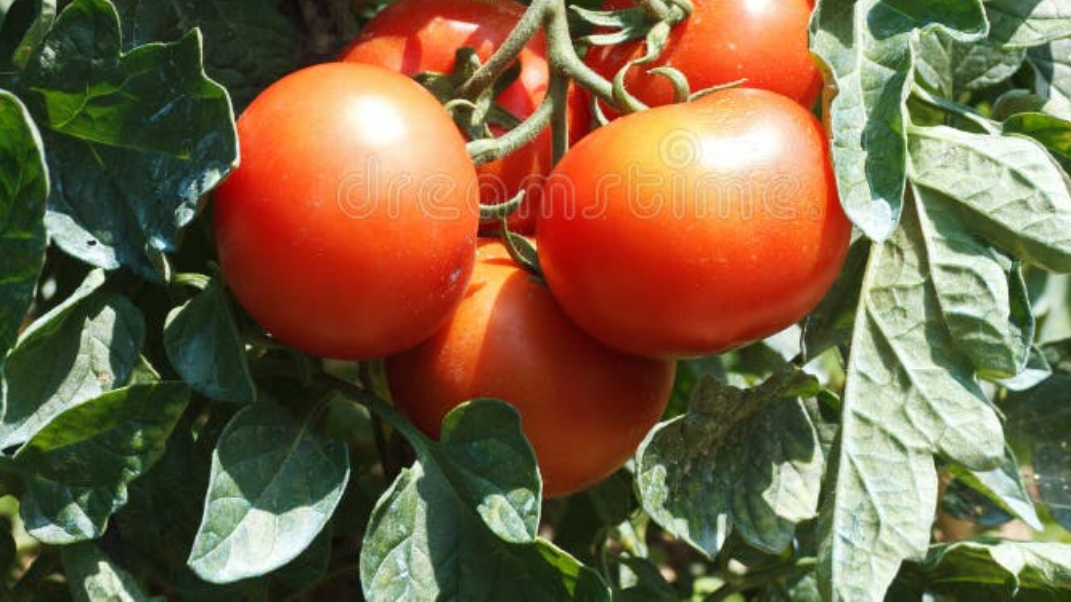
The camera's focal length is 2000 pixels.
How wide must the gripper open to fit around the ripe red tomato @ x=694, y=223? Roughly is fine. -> I'd put it at 7 centimetres.
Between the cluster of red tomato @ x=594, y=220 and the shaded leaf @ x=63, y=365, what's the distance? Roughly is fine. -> They're about 13 centimetres apart.
